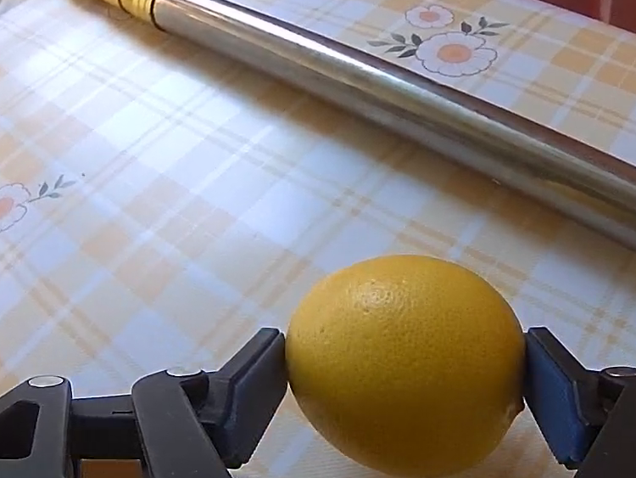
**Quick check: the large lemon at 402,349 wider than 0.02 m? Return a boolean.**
true

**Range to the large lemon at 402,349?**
approx. 11.6 cm

